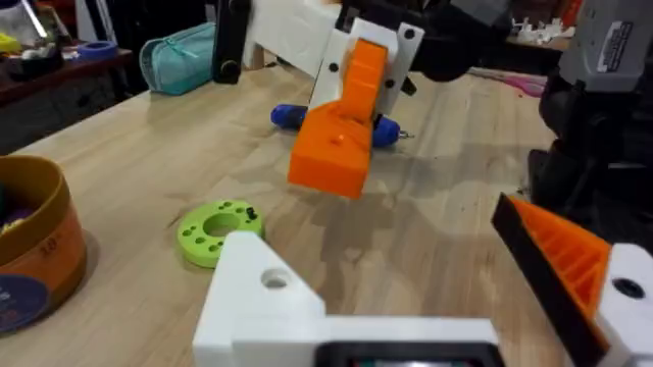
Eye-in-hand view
Input: Does the camera see the screwdriver near (288, 117) at a greater distance than the surface at (606, 264)?
Output: yes
Input: Next, the distance between the surface at (606, 264) and the screwdriver near (288, 117). [centimeters]
Output: Best guess: 52.4 centimetres.
Input: What's the depth to the surface at (594, 118), in centimeters?
Output: Its depth is about 36.5 centimetres.
Input: Find the distance between the surface at (396, 20) and the surface at (566, 136). [centimeters]
Output: That's roughly 23.8 centimetres.
Input: How far off is the surface at (396, 20) from whoever took this picture, in centimeters?
Output: Somewhere near 28.3 centimetres.
